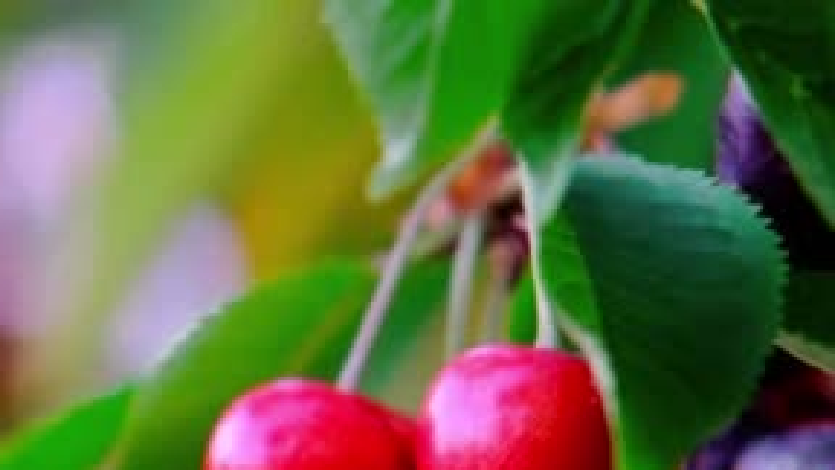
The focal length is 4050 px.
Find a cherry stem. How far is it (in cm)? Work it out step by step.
Pixel: (398, 268)
Opposite edges: (340, 387), (482, 137)
Size in the image = sqrt((482 - 340)^2 + (387 - 137)^2) = 288 px
Actual size: about 2.6 cm
Depth = focal length * actual size / size in the image = 4050 * 2.6 / 288 = 36.6 cm
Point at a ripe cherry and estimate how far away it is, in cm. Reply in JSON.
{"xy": [526, 468], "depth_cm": 32.0}
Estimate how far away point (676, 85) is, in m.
0.380
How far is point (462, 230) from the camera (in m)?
0.370
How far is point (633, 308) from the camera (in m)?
0.310
